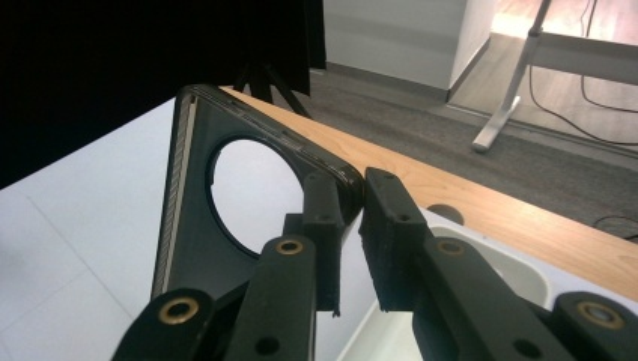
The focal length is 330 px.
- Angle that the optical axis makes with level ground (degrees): 44
